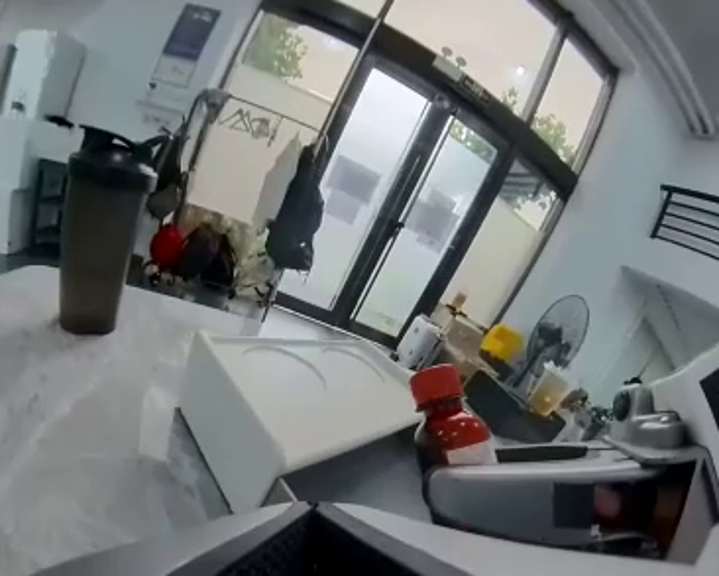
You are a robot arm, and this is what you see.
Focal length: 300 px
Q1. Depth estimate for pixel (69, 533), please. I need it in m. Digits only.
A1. 0.079

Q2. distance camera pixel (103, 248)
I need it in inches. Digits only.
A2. 9.0

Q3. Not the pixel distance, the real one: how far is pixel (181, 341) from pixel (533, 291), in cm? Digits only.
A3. 362.1

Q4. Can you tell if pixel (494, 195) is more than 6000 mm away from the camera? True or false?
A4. False

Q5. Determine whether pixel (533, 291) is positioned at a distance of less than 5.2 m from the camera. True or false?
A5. True

